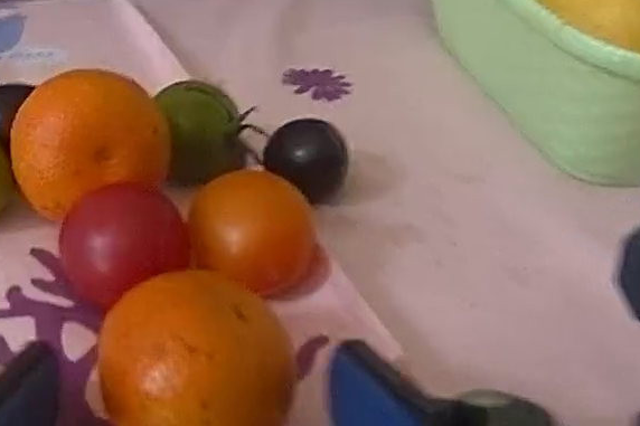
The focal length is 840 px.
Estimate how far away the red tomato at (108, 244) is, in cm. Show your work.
True span ≈ 2.9 cm
Edge pixels: (64, 267), (179, 210)
Apparent span = √((179 − 64)² + (267 − 210)²) = 128 px
Depth = focal length × true span / apparent span = 840 × 2.9 / 128 = 19.0 cm
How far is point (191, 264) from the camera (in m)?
0.192
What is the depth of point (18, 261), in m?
0.203
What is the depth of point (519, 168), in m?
0.256
